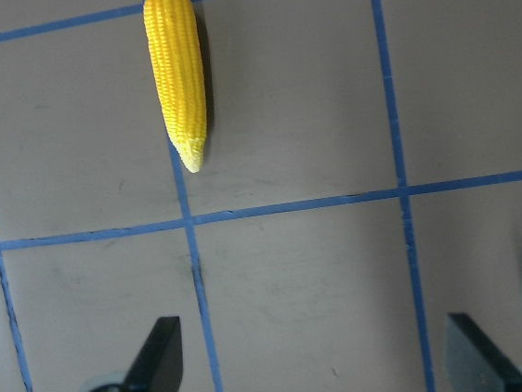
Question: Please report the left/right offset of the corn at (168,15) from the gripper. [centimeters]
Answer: Left by 11.8 centimeters

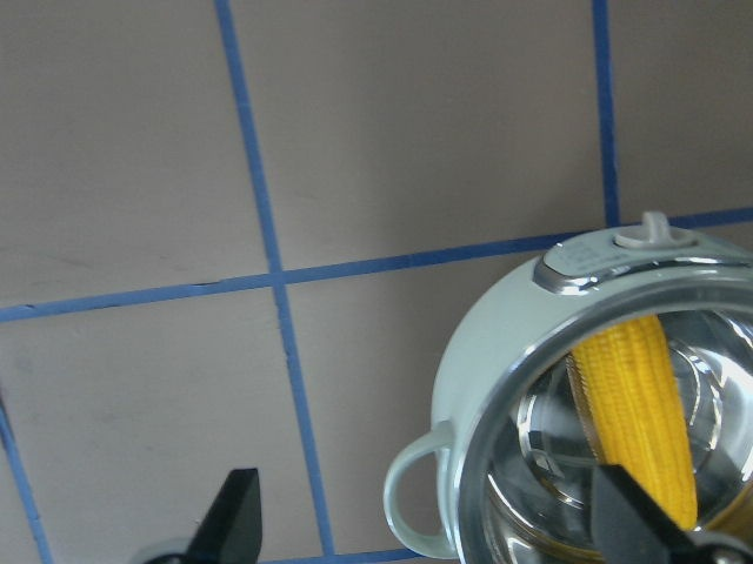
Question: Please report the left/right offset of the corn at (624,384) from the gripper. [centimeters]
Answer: Right by 12.3 centimeters

